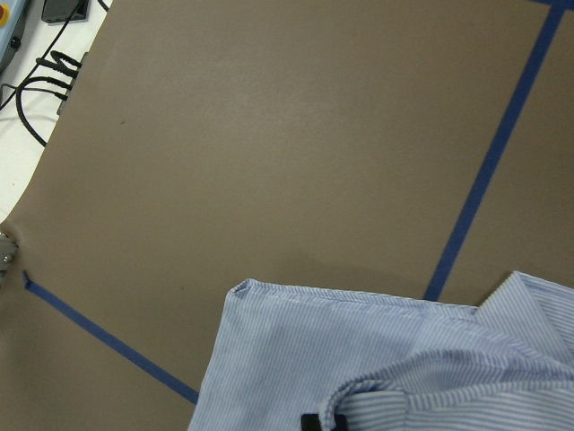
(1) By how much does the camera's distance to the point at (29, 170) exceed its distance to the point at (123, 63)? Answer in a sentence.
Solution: The additional distance from the camera to the point at (29, 170), beyond the point at (123, 63), is 157 mm.
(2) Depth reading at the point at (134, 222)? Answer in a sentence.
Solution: Looking through the camera, the point at (134, 222) is about 388 mm away.
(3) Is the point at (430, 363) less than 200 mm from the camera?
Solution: no
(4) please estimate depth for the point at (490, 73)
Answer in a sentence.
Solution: The distance from the camera to the point at (490, 73) is 312 mm.
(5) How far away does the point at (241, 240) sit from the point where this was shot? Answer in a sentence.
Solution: Looking through the camera, the point at (241, 240) is about 352 mm away.
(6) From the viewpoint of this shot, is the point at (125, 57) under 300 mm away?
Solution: no
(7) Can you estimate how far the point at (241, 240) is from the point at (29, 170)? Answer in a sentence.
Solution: The point at (241, 240) lies at a distance from the point at (29, 170) of about 401 mm.
